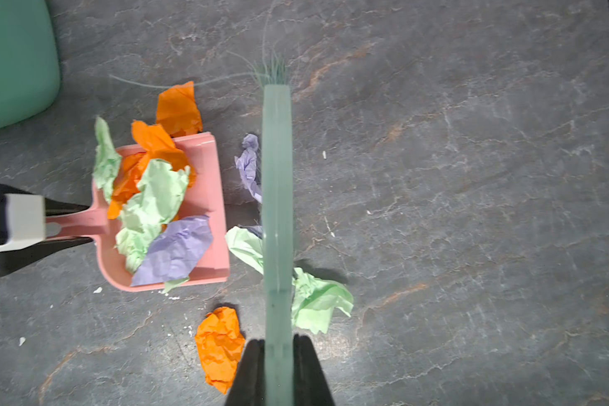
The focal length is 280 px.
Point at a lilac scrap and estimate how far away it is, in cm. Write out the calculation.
Position in the image: (179, 246)
Endpoints: (154, 240), (193, 268)
Span in the image = sqrt((193 - 154)^2 + (268 - 240)^2) = 48 px
Physical span ≈ 4.5 cm
Depth = focal length * physical span / span in the image = 280 * 4.5 / 48 = 26.2 cm
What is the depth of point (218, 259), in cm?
32.1
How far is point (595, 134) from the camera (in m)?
0.311
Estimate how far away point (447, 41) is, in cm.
32.9
